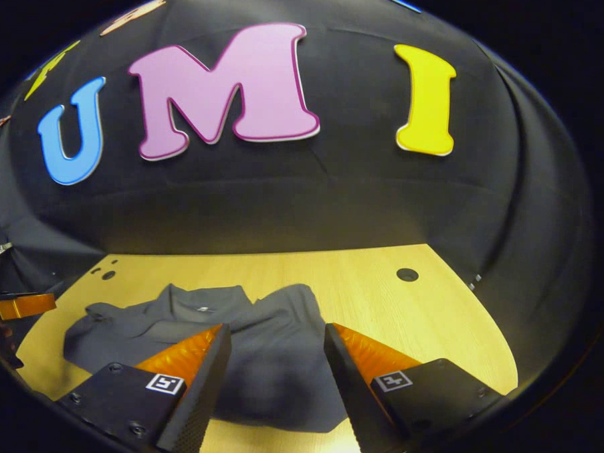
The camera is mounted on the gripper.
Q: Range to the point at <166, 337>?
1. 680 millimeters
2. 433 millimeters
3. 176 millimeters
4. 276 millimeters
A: 4
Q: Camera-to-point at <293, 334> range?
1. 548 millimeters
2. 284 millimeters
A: 2
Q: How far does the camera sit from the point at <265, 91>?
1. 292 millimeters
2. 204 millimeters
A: 1
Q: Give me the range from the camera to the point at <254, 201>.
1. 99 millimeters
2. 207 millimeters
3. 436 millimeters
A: 3
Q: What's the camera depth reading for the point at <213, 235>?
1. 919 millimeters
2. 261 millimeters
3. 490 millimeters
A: 3
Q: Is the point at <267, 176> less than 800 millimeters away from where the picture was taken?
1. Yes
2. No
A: 1
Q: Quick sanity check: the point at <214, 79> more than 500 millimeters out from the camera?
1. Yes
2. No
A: 2
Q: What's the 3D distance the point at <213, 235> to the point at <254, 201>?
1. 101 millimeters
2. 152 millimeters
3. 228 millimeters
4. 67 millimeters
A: 2
